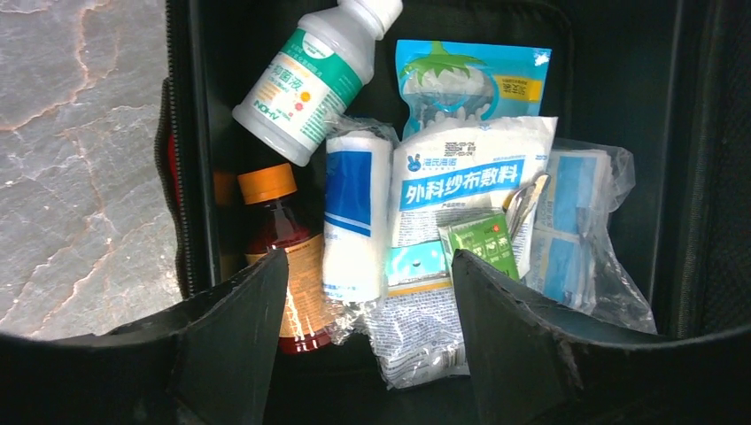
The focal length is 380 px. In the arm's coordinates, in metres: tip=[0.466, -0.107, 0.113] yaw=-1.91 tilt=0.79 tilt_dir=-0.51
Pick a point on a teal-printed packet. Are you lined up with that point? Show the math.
Teal-printed packet: pixel (465, 81)
Where the gripper would land, going straight down: (359, 241)
Error right in the image: about 0.067 m
Error up in the image: about 0.084 m
Image right, in the arm's axes = (cos(yaw), sin(yaw)) = (cos(-1.91), sin(-1.91)) = (-0.333, -0.943)
Image up, in the arm's axes = (-sin(yaw), cos(yaw)) = (0.943, -0.333)
Move = error right * image right + error up * image up = 0.067 * (-0.333, -0.943) + 0.084 * (0.943, -0.333) = (0.057, -0.091) m
Target = tip + move = (0.466, -0.107) + (0.057, -0.091) = (0.523, -0.198) m
Distance to move = sqrt(0.057^2 + (-0.091)^2) = 0.107 m
Lined up (within 0.02 m)? 0.107 >= 0.02, so no
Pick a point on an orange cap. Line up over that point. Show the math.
Orange cap: pixel (267, 185)
Where the gripper would land, going straight down: (359, 241)
Error right in the image: about -0.044 m
Error up in the image: about 0.026 m
Image right, in the arm's axes = (cos(yaw), sin(yaw)) = (cos(-1.91), sin(-1.91)) = (-0.333, -0.943)
Image up, in the arm's axes = (-sin(yaw), cos(yaw)) = (0.943, -0.333)
Move = error right * image right + error up * image up = -0.044 * (-0.333, -0.943) + 0.026 * (0.943, -0.333) = (0.039, 0.033) m
Target = tip + move = (0.466, -0.107) + (0.039, 0.033) = (0.505, -0.074) m
Distance to move = sqrt(0.039^2 + 0.033^2) = 0.051 m
Lined up before moving (within 0.02 m)? 0.051 >= 0.02, so no
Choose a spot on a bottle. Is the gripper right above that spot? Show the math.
Bottle: pixel (319, 71)
Where the gripper would land, going straight down: (359, 241)
Error right in the image: about -0.017 m
Error up in the image: about 0.080 m
Image right, in the arm's axes = (cos(yaw), sin(yaw)) = (cos(-1.91), sin(-1.91)) = (-0.333, -0.943)
Image up, in the arm's axes = (-sin(yaw), cos(yaw)) = (0.943, -0.333)
Move = error right * image right + error up * image up = -0.017 * (-0.333, -0.943) + 0.080 * (0.943, -0.333) = (0.081, -0.011) m
Target = tip + move = (0.466, -0.107) + (0.081, -0.011) = (0.547, -0.118) m
Distance to move = sqrt(0.081^2 + (-0.011)^2) = 0.082 m
Lined up (within 0.02 m)? 0.082 >= 0.02, so no
